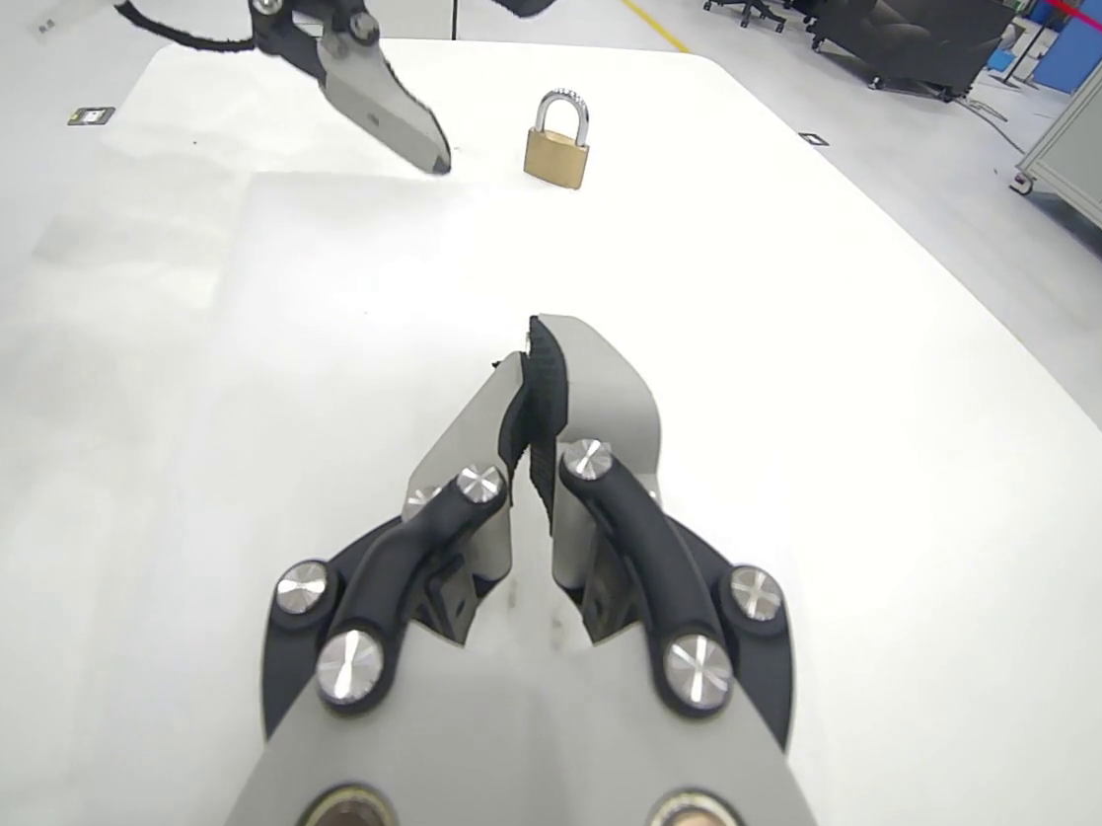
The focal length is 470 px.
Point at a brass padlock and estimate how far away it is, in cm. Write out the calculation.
Location: (555, 159)
Opposite edges: (528, 130), (585, 142)
Size in pixels = √((585 − 528)² + (142 − 130)²) = 58 px
True size ≈ 4.2 cm
Depth = focal length × true size / size in pixels = 470 × 4.2 / 58 = 34.0 cm
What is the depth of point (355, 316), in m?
0.244
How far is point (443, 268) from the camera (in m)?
0.275
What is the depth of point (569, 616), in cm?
16.3
